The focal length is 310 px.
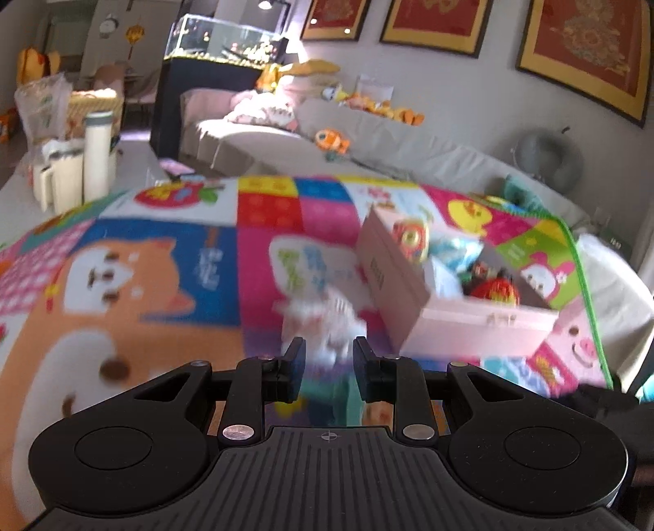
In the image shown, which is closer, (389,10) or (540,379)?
(540,379)

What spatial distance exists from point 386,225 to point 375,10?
6.723 feet

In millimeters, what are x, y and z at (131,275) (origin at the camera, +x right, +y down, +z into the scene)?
(-180, 6, 237)

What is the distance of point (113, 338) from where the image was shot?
176 millimetres

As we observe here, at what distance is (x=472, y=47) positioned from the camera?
1.135 meters

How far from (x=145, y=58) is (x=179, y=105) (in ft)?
10.096

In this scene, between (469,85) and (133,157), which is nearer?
(133,157)

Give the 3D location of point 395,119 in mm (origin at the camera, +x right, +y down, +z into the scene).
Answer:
(355, -792, 1447)

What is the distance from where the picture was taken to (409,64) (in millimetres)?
1440

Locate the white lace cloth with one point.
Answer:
[327,322]

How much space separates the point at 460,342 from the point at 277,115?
188.3 centimetres

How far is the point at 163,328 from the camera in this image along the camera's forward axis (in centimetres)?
20.3

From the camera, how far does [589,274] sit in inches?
16.00

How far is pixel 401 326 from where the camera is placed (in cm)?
25.5

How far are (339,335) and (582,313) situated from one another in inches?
16.94

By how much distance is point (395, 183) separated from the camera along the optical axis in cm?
63.5

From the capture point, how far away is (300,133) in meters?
1.786

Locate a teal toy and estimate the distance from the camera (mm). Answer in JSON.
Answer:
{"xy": [343, 392], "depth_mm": 206}

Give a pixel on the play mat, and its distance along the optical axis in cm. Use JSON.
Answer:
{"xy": [163, 261], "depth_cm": 26.9}
